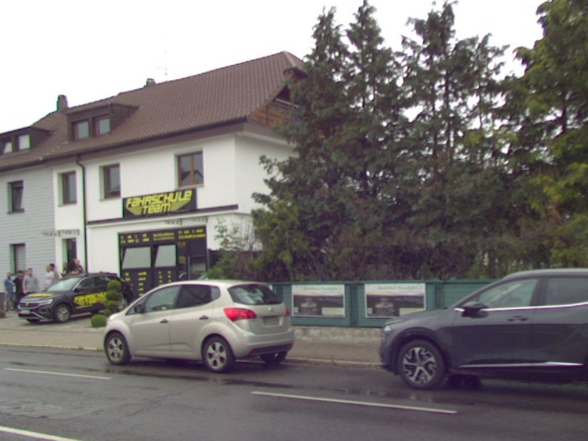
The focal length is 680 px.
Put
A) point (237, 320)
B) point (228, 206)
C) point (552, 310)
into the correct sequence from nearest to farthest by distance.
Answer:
point (552, 310)
point (237, 320)
point (228, 206)

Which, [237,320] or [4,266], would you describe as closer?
[237,320]

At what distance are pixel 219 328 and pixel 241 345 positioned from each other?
1.69 feet

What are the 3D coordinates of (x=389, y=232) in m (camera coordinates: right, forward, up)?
(2.15, 15.18, -0.27)

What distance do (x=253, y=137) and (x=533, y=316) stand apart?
17717 millimetres

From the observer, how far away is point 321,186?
1552 centimetres

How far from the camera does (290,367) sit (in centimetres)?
1199

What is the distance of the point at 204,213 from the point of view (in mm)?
24842

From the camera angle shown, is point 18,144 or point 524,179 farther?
point 18,144

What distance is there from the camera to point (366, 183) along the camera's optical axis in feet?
52.0

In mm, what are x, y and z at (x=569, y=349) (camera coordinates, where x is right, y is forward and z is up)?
(3436, 8325, -1563)

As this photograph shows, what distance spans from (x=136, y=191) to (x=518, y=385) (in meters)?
20.5

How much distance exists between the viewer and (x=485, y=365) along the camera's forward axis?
8907 mm

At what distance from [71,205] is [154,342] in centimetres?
1862

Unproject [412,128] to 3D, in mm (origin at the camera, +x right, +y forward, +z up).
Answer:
(2828, 16224, 2091)

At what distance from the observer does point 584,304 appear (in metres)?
8.30

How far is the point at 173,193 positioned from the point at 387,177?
1239 cm

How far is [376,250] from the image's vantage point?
14.7m

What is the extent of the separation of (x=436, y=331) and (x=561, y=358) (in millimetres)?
1656

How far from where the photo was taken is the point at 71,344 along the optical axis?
1698 cm

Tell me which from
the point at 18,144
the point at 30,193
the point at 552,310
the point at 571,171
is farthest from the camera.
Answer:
the point at 18,144

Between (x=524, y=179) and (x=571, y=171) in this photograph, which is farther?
(x=524, y=179)

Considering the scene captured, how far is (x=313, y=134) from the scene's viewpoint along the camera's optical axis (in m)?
17.2
